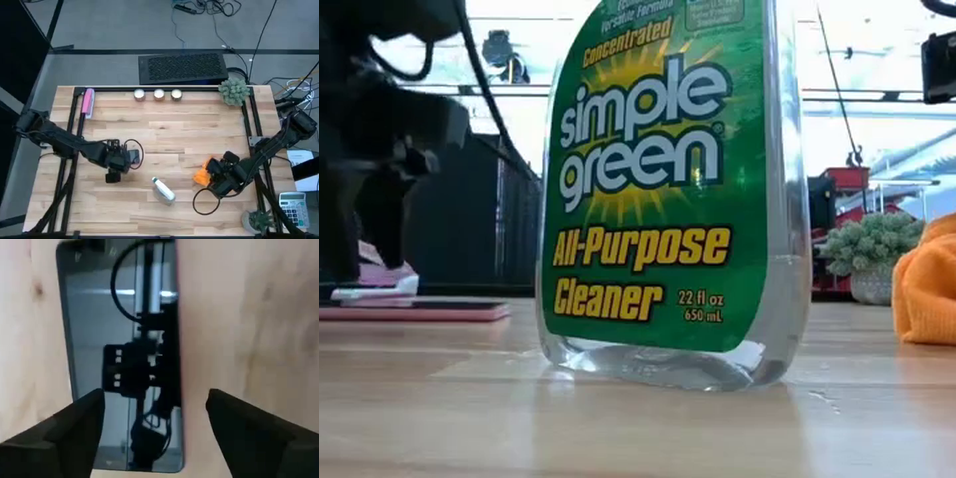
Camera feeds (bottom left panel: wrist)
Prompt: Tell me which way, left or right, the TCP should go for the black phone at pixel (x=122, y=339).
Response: left

